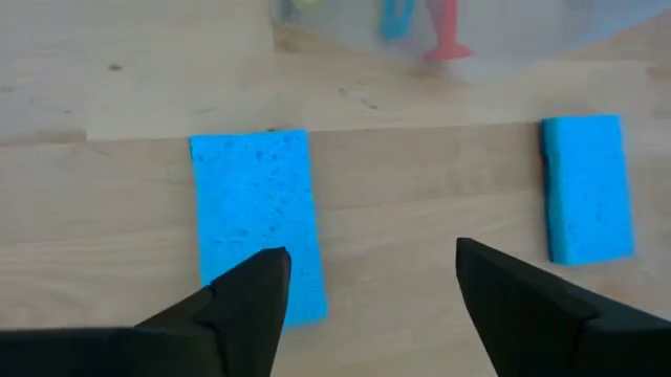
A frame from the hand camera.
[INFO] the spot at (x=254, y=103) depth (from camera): 7.6 in
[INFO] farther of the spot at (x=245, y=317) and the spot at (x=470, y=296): the spot at (x=470, y=296)
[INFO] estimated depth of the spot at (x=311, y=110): 7.9 in
